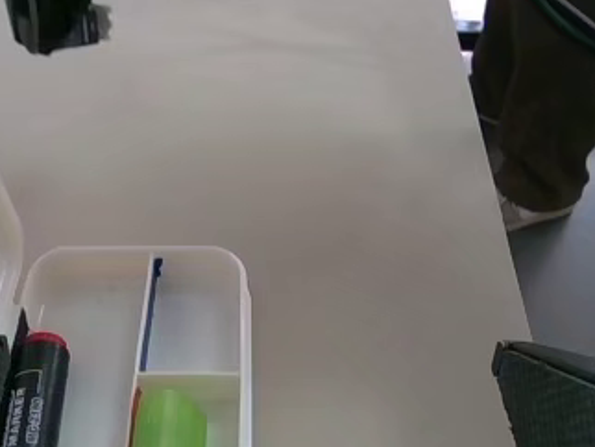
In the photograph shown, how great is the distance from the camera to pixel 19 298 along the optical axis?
0.27 metres

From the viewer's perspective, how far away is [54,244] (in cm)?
29.8

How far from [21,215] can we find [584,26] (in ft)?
0.85

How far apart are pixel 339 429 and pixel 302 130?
0.533ft

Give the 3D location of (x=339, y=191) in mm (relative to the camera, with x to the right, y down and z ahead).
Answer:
(17, -14, 328)

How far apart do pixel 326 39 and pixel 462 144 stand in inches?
4.32

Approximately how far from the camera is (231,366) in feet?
0.85

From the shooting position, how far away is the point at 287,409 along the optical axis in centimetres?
24.9

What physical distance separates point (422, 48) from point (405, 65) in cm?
1.9

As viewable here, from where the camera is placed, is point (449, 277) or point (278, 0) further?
point (278, 0)

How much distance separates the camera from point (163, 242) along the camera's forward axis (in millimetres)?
300

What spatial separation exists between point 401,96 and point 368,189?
7.2cm

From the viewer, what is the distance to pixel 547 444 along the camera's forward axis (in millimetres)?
92

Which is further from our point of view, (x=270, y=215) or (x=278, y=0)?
(x=278, y=0)

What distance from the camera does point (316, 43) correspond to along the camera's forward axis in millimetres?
415

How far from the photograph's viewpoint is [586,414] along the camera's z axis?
0.273ft

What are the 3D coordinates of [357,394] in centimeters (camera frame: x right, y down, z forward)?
(2.1, 6.0, 25.4)

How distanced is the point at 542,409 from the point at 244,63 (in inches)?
12.99

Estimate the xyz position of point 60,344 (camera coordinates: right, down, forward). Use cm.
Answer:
(-8.2, 4.2, 24.3)

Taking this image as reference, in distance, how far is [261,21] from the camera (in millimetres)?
432
